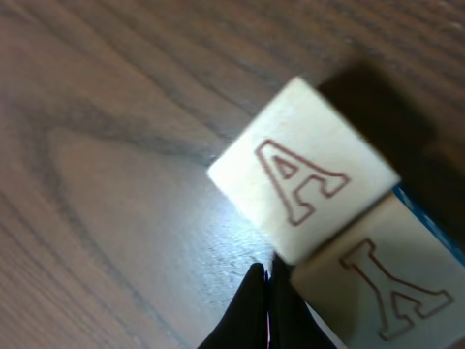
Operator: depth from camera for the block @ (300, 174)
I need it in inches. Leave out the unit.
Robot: 2.7
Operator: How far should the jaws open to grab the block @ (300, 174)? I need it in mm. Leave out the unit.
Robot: 30
